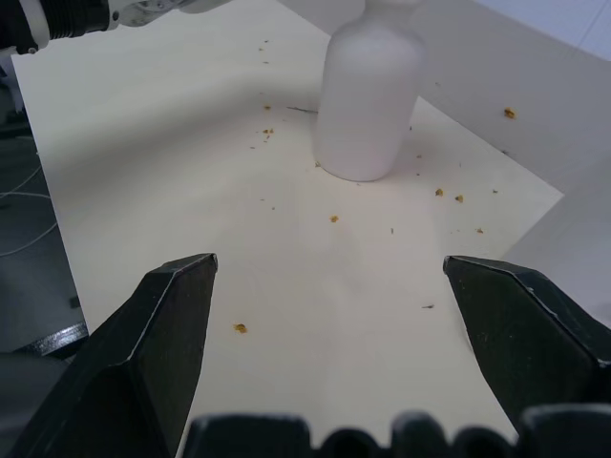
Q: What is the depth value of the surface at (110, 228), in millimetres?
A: I'd say 262 mm.
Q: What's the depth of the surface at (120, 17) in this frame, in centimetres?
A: Maybe 26.1 cm.
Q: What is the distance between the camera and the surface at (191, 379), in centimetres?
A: I'd say 7.9 cm.
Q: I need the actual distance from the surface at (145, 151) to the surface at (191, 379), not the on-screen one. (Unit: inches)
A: About 11.3 in.
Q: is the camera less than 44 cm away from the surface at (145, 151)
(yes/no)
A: yes
